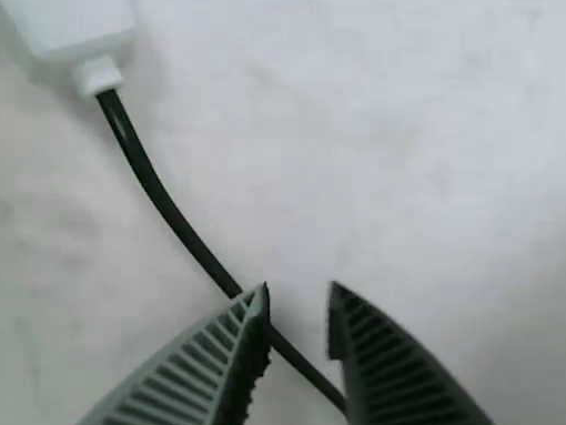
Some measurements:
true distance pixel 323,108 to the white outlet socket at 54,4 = 7.0 cm
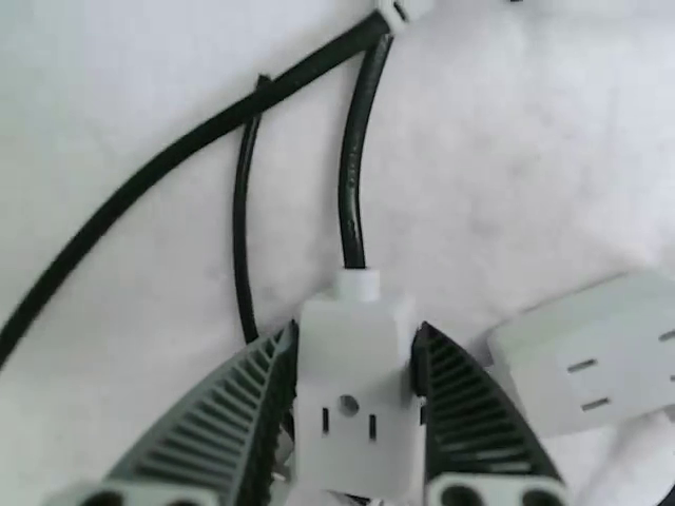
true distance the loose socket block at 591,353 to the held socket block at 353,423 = 6.4 cm
